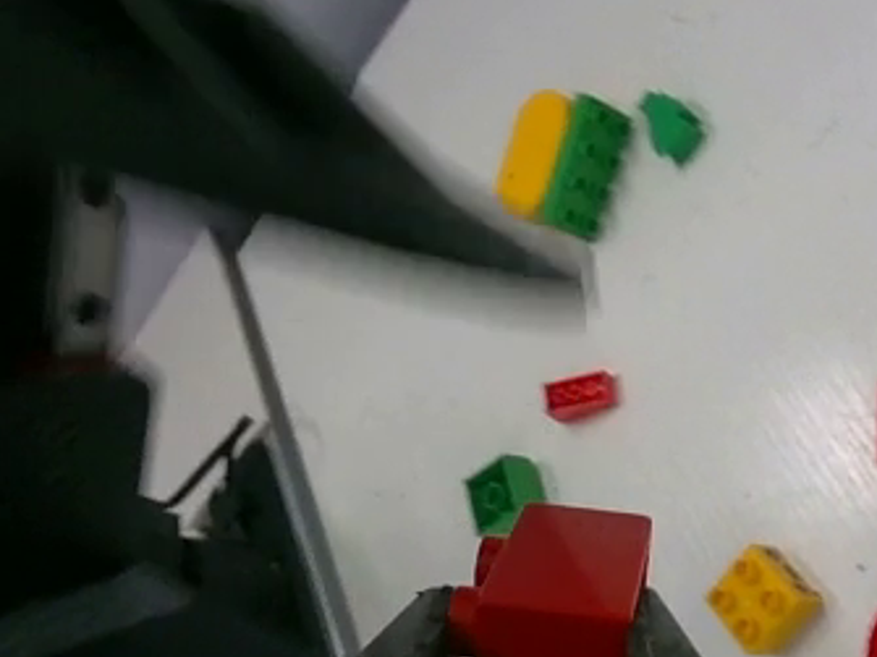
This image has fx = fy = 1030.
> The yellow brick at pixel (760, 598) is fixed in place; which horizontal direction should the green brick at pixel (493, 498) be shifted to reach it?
Right
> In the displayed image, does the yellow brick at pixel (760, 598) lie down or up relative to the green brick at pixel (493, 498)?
Down
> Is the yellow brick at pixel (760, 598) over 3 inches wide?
No
